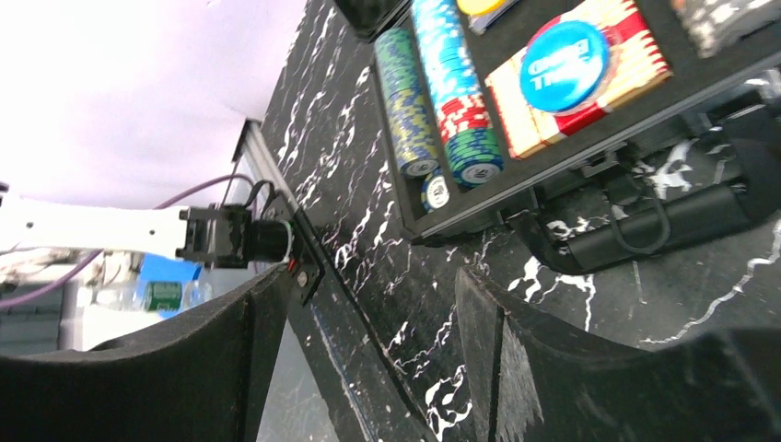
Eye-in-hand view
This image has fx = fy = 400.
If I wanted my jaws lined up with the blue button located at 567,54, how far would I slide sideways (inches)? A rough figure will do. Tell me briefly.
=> From here, 4 in right.
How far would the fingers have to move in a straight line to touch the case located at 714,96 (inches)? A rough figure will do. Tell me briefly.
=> The fingertips are 7 in from the case located at 714,96.
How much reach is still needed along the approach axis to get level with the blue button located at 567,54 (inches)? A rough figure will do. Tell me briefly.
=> 5 in more.
